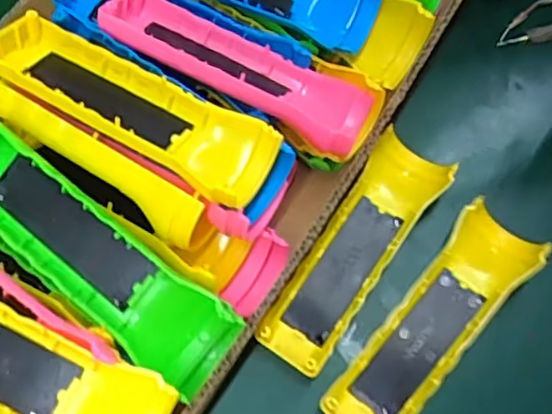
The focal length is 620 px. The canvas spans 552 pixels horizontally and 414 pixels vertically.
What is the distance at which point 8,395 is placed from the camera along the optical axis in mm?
283

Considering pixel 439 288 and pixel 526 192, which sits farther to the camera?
pixel 526 192

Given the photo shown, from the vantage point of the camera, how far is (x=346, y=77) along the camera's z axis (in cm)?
35.3

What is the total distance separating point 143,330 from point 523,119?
0.938ft

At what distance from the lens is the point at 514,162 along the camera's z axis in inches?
16.47

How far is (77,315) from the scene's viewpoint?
300 millimetres

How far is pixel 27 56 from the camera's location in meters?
0.334

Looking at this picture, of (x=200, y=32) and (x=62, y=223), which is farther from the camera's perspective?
(x=200, y=32)

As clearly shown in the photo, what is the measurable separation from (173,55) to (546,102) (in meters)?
0.253

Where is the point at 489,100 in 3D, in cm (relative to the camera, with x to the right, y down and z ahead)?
(14.5, -7.2, 41.9)

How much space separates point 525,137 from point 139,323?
284mm

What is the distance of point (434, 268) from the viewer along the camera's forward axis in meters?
0.363

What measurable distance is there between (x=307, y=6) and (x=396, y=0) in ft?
0.170

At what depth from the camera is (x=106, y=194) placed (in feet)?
1.047

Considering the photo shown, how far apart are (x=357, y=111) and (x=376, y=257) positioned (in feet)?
0.290

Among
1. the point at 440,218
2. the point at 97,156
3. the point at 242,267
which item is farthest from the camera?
the point at 440,218

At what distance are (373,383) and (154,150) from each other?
0.181 m

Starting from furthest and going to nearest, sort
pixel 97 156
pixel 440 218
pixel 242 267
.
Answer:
pixel 440 218
pixel 242 267
pixel 97 156

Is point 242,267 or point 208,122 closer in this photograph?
point 208,122

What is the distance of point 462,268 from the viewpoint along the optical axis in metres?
0.365

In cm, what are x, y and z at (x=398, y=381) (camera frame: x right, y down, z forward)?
(6.9, 9.9, 35.3)

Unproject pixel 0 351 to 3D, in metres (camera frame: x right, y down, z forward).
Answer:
(-0.129, 0.068, 0.290)

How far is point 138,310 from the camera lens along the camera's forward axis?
31.1 cm
